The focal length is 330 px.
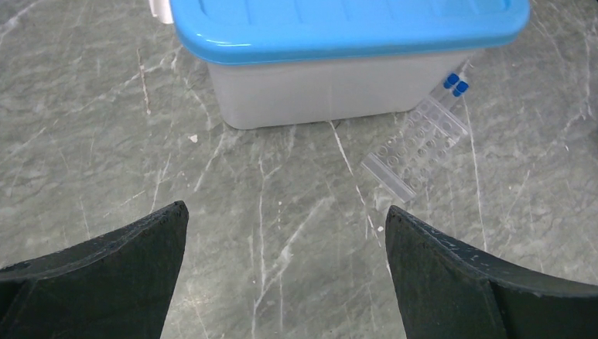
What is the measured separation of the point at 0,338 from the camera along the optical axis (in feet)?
0.192

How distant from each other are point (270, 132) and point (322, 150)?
72 mm

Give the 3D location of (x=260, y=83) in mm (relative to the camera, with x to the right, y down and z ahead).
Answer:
(-37, -81, 318)

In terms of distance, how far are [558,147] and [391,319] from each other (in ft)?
1.205

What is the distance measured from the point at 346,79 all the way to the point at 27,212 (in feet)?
1.230

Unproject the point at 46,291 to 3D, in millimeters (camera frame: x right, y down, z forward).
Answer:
(-50, 24, 66)

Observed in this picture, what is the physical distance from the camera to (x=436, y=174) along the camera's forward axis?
1.475ft

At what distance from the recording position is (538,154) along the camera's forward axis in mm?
485

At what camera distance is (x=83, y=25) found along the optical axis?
17.95 inches

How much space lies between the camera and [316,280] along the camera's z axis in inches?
15.04

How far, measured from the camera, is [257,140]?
43.2 cm

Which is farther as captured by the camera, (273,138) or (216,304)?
(273,138)

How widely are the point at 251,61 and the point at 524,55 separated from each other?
51.3 cm

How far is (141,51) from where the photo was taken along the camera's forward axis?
1.490ft

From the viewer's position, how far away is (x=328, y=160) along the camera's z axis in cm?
43.5

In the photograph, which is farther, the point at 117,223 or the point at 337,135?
the point at 337,135

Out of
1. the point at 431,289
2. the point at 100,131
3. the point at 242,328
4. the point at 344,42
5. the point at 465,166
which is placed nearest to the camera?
the point at 431,289

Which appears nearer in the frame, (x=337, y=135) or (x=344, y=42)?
(x=344, y=42)

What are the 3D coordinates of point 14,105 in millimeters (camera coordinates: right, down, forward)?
(-347, -78, 404)

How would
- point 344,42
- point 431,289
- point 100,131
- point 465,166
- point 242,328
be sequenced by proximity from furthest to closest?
1. point 465,166
2. point 100,131
3. point 242,328
4. point 344,42
5. point 431,289

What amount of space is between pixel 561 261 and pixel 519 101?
0.796ft

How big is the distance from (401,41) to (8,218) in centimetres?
44.2

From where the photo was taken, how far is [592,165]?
0.491m
